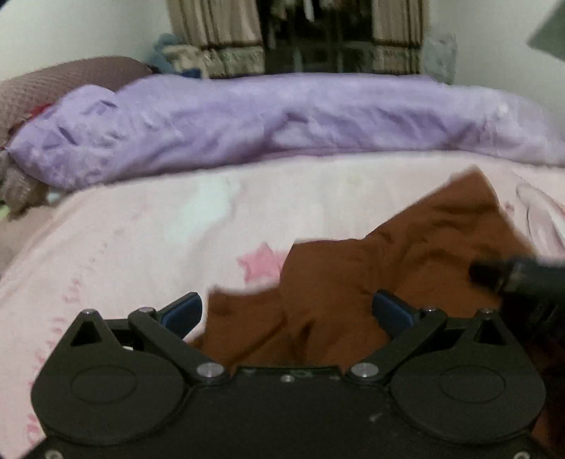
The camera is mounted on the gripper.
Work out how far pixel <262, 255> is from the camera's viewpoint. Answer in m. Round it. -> 0.27 m
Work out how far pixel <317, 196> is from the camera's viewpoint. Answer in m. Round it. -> 0.35 m
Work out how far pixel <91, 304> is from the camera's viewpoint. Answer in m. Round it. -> 0.22 m
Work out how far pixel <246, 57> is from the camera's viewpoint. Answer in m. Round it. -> 1.88 m
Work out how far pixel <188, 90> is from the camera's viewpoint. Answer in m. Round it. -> 1.16 m
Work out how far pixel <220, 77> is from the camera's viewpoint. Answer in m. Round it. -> 1.92 m
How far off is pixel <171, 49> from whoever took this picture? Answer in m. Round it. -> 1.77 m
